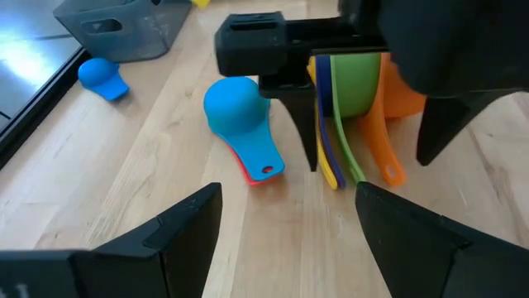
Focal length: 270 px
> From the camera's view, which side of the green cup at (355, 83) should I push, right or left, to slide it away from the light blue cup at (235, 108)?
Left
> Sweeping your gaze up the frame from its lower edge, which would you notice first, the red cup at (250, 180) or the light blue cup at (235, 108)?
The red cup
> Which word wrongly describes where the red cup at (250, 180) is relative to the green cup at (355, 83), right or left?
Right
